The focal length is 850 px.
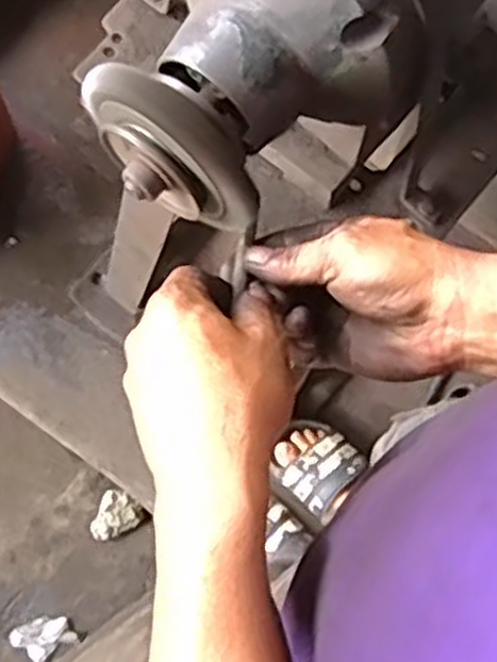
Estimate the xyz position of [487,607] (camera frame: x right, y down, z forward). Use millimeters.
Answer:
(69, 80, 260)

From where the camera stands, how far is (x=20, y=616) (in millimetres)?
2013

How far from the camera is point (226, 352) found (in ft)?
1.292

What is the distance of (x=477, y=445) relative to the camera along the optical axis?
1.057 feet

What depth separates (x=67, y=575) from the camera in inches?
79.93

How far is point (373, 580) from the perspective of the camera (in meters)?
0.321

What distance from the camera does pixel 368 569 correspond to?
327 millimetres

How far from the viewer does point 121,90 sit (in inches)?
16.85

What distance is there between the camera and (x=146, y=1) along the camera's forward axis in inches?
25.67

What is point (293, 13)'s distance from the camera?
437mm
